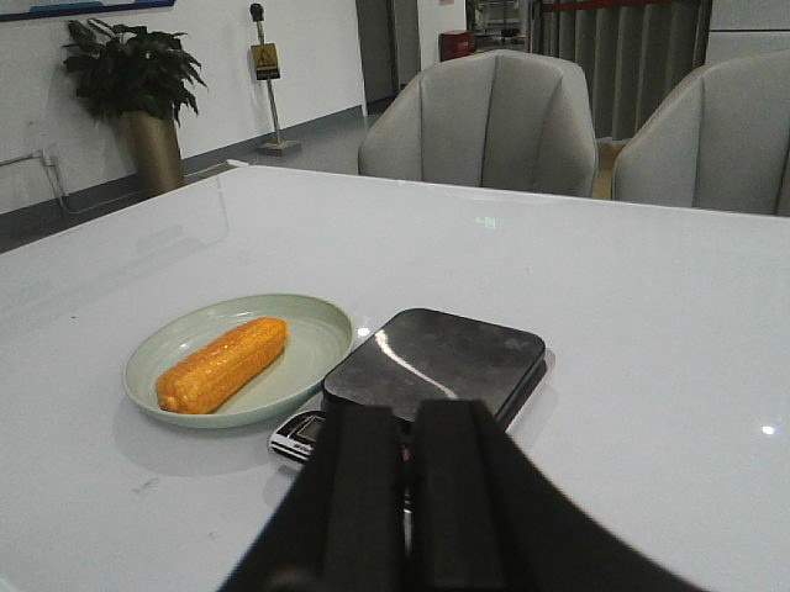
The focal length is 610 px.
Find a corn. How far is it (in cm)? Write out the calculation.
Position in the image: (215, 370)
Opposite edges: (163, 408), (287, 325)
Span in pixels = √((287 - 163)² + (408 - 325)²) = 149 px
Actual span ≈ 12.8 cm
Distance = focal length × actual span / span in pixels = 610 × 12.8 / 149 = 52.4 cm
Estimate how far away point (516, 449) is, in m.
0.097
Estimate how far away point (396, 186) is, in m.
1.024
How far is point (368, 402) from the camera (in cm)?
42.9
